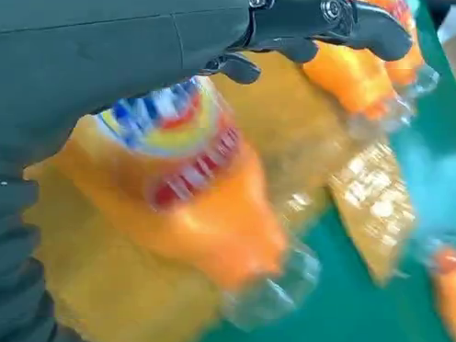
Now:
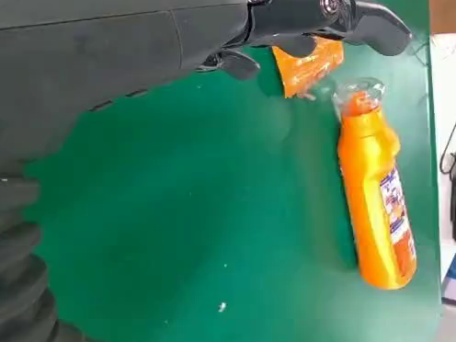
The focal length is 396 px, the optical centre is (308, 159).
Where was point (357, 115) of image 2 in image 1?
[450, 273]
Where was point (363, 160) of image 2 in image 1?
out of view
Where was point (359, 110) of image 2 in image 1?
[451, 268]
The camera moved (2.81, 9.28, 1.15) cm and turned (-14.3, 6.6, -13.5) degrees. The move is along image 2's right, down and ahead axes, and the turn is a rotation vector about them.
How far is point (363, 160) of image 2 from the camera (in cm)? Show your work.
Same point in image 1: out of view, so can't triangulate
Estimated depth ≈ 46.9 cm
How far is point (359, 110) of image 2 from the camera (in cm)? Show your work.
Same point in image 1: (451, 268)
Lens distortion: small
With the camera's turn undone = (451, 268) rotated by (14.3, -6.6, 13.5) degrees = (381, 188)
Disparity in y = 188 - 110 = 78 px
Pixels from centre = 188 - 159 = 29 px
Depth = (focal length * move down - pixels from centre * move ahead) / disparity = (396 * 9.28 - 29 * 1.15) / 78 = (3674.88 - 33.35) / 78 = 3641.53 / 78 = 46.7 cm
